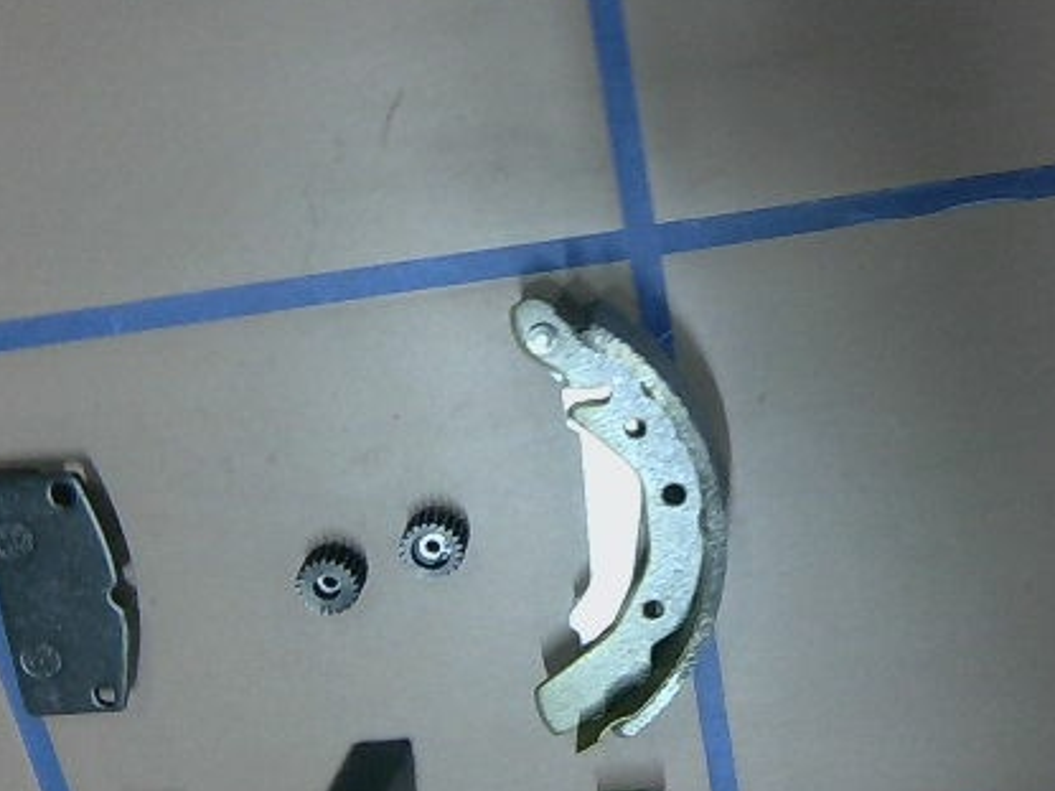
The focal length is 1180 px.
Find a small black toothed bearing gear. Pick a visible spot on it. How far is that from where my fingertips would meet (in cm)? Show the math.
Where the fingertips would meet: pixel (769, 757), depth ≈ 16.0 cm
Small black toothed bearing gear: pixel (334, 570), depth ≈ 40.7 cm
Ahead = object depth − fingertip depth = 40.7 − 16.0 = 24.7 cm
Right of the fingertips ≈ -13.2 cm
Down from the fingertips ≈ 2.5 cm
Straight-line distance = √(ahead² + right² + down²) = √(24.7² + (-13.2)² + 2.5²) = 28.1 cm
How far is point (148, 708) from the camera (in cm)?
43.0
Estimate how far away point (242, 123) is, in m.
0.37
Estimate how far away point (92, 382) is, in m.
0.39
